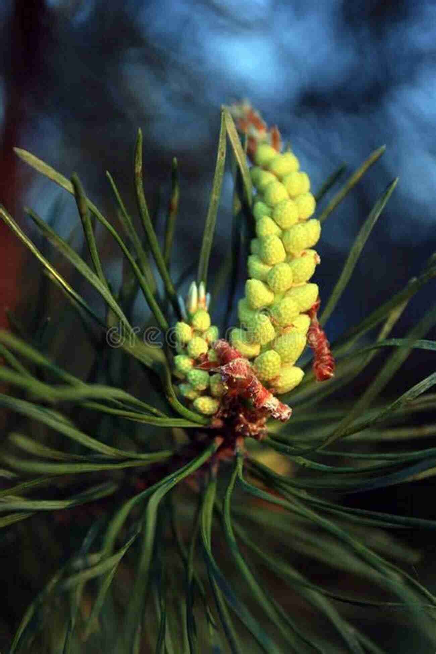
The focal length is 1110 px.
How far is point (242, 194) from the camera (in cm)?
19.7
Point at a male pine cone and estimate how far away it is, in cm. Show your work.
Position in the image: (279, 271)
Edges: (273, 390), (285, 153)
Size in the image = sqrt((285 - 273)^2 + (390 - 153)^2) = 237 px
Physical size: about 4.0 cm
Distance from the camera = focal length * physical size / size in the image = 1110 * 4.0 / 237 = 18.7 cm
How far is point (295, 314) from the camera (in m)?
0.18
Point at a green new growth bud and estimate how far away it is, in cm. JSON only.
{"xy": [301, 236], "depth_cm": 18.3}
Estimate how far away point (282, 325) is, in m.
0.18
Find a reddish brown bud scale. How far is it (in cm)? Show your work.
Position in the image: (320, 346)
Edges: (312, 305), (325, 380)
Size in the image = sqrt((325 - 312)^2 + (380 - 305)^2) = 76 px
Physical size: about 1.3 cm
Distance from the camera = focal length * physical size / size in the image = 1110 * 1.3 / 76 = 19.0 cm
